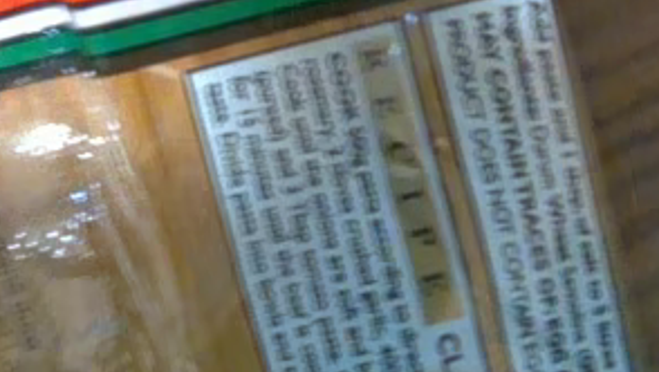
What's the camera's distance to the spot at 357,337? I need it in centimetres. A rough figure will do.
7 cm
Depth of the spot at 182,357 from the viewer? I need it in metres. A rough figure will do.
0.07 m
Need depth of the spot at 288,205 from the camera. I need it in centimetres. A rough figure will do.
7 cm
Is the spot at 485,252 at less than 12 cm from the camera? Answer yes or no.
yes
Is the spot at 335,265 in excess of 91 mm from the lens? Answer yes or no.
no
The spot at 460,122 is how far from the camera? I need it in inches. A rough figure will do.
3 in
